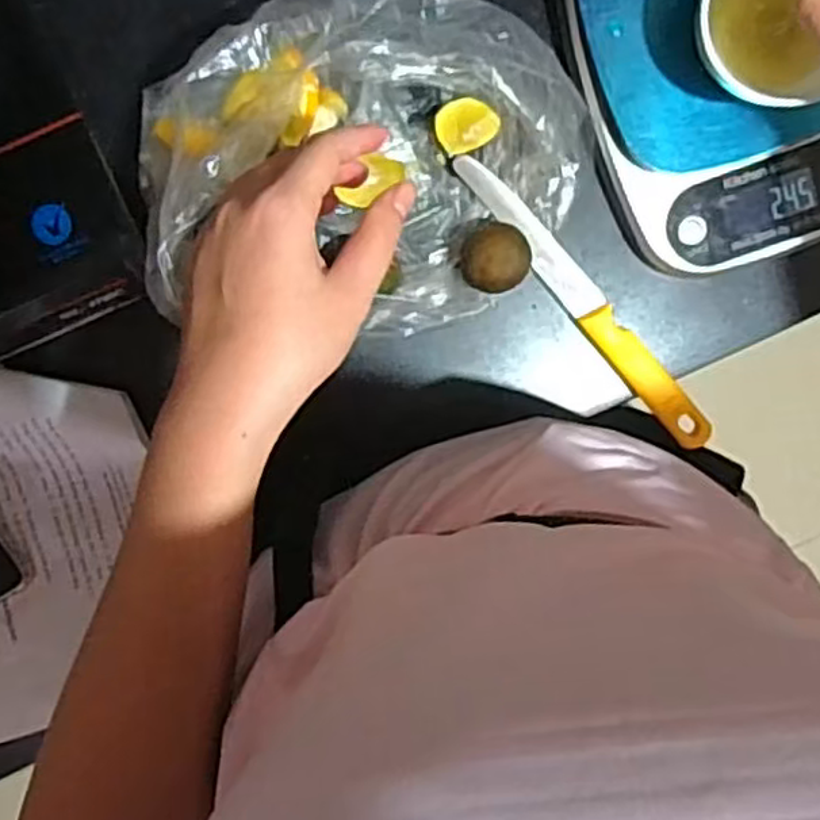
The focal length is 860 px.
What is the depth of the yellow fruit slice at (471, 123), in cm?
47.2
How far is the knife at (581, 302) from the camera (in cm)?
47.8
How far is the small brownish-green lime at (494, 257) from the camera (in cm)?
46.5
